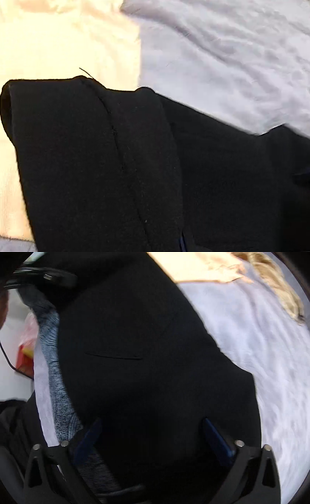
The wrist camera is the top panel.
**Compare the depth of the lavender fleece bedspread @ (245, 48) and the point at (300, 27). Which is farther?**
The point at (300, 27)

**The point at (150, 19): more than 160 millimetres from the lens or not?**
Yes

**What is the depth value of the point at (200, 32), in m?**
0.41 metres

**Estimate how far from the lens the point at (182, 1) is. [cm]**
47 centimetres

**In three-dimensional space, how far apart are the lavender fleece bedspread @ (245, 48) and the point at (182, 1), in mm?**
184 millimetres

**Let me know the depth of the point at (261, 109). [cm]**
32 centimetres

